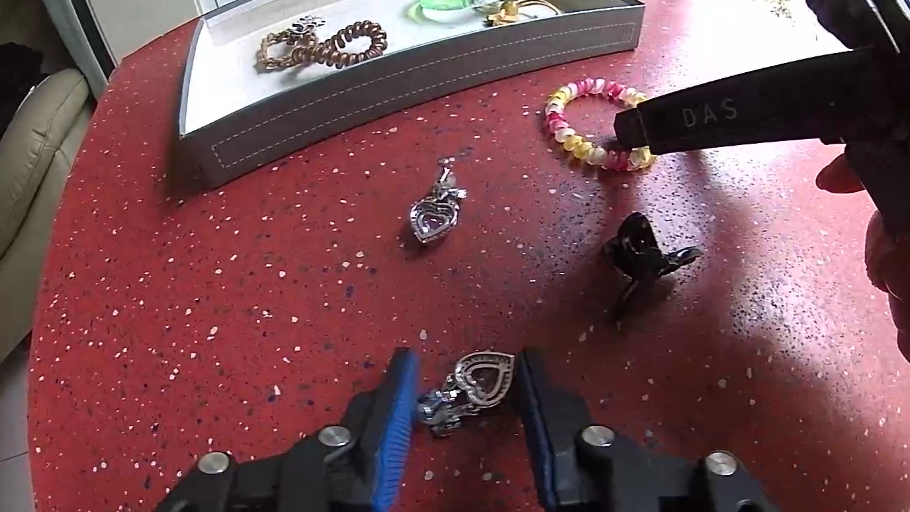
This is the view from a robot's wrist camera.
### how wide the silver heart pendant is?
1.6 cm

